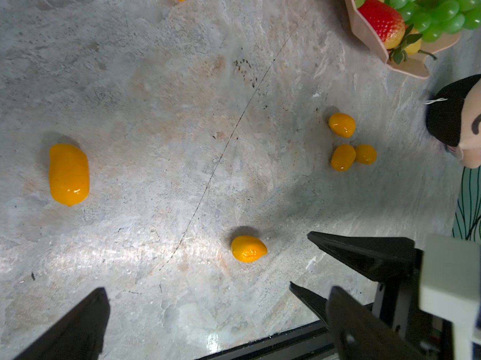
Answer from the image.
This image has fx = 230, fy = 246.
How far is it, along the gripper's heading, from the fingertips to the small yellow-orange oval fruit at [68, 161]? Round it. Tell me briefly.
About 8 cm along the axis.

In the wrist-mounted camera's picture, how far above or below the tool's aim does the small yellow-orange oval fruit at [68, 161] appear? Round it. Answer in a sentence.
That's 2 cm up, gripper frame.

Sideways distance, fingertips to the small yellow-orange oval fruit at [68, 161]? Round it. Tell me briefly.
About 10 cm to the left.

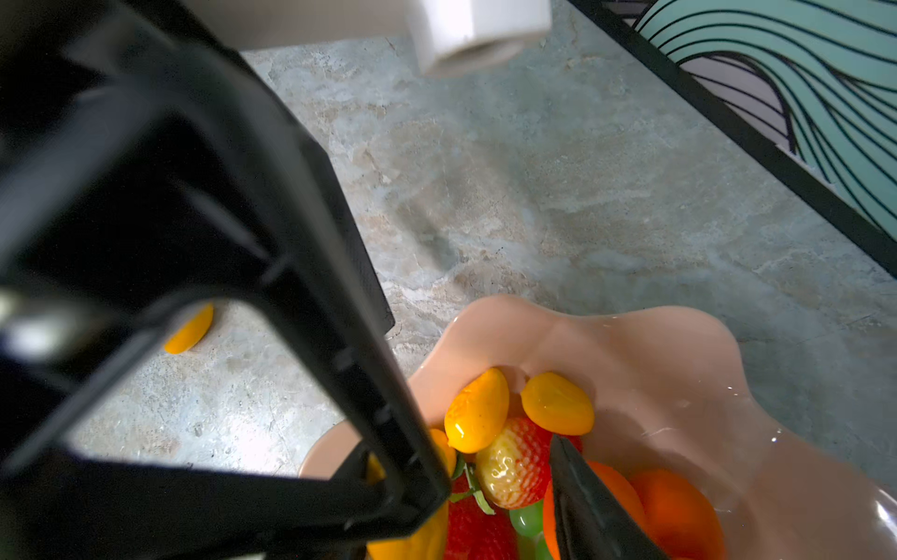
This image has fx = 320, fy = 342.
How far is it, along the gripper's heading, from the fingertips to the fruit bowl at [655, 362]? Round it. Tell me briefly.
About 6 cm along the axis.

Sideways distance, fingertips to the fruit bowl at [655, 362]? Round it. Tell me briefly.
About 10 cm to the right.

